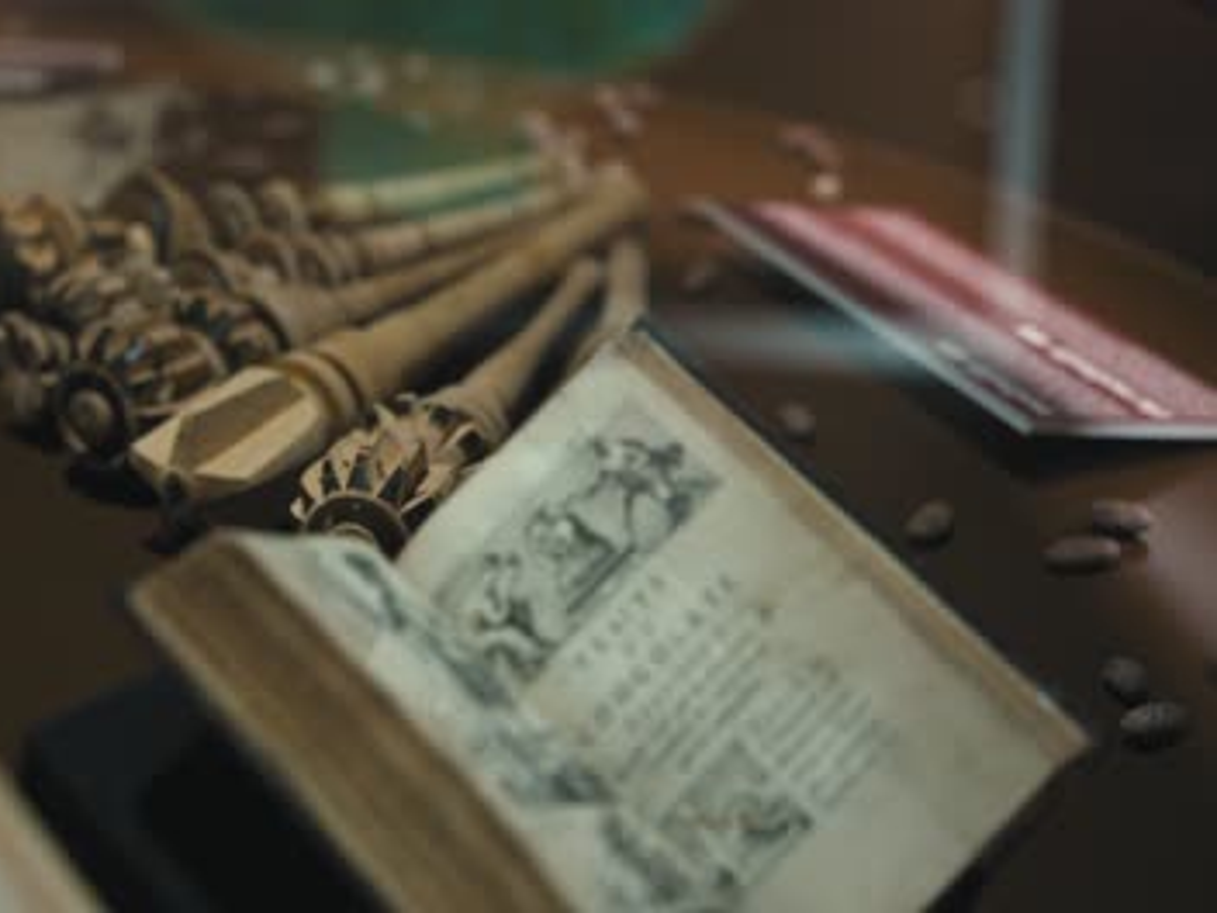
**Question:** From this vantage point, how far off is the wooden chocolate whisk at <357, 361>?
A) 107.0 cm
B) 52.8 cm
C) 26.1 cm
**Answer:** A

